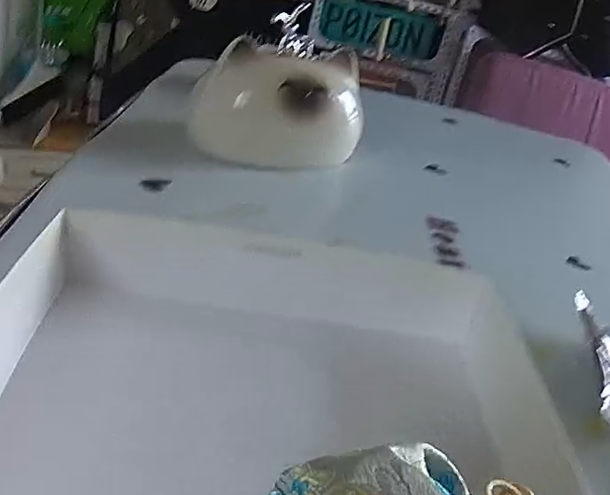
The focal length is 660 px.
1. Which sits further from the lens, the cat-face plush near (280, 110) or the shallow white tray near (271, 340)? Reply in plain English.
The cat-face plush is the farther one.
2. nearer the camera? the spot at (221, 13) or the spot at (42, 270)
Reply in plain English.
It looks like the spot at (42, 270) is nearer.
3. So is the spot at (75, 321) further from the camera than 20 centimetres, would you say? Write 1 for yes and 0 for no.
1
